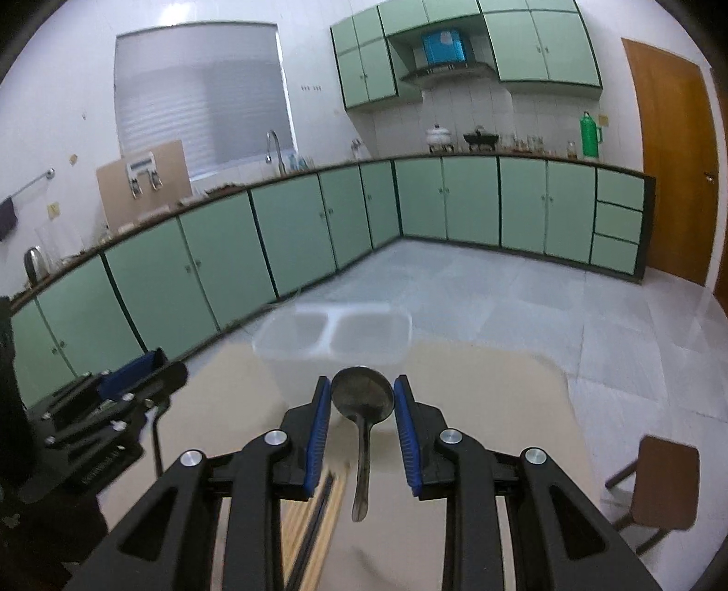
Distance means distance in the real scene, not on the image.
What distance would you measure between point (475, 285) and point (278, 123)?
196.0cm

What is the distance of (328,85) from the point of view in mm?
2200

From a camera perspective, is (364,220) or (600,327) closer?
(600,327)

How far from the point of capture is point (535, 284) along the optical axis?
1.521 meters

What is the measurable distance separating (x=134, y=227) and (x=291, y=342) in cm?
130.4

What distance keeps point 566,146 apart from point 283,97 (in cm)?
238.3

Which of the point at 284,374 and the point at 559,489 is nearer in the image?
the point at 559,489

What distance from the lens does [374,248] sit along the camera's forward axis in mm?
2330

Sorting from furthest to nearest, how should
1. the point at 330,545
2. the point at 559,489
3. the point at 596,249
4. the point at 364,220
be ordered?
the point at 364,220, the point at 596,249, the point at 330,545, the point at 559,489

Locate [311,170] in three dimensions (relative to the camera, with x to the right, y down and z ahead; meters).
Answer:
(-0.335, -0.814, 1.697)

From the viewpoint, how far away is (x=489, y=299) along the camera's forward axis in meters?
1.467

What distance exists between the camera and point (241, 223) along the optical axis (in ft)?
4.710

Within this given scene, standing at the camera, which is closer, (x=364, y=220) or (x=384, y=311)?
(x=384, y=311)

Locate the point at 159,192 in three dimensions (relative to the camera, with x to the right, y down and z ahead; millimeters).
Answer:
(-1118, -586, 1195)

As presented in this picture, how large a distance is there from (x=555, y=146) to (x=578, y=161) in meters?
0.592

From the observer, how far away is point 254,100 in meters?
1.744

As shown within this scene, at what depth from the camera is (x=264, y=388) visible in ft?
1.237

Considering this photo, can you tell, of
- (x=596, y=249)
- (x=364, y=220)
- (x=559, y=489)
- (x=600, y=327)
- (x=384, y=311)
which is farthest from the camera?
(x=364, y=220)

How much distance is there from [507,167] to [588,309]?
111.3cm

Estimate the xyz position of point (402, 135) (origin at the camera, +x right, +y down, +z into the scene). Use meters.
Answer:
(0.406, -1.680, 2.627)

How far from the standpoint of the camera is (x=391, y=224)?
8.043 feet

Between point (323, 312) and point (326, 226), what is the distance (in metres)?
1.669

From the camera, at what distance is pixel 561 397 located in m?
0.274
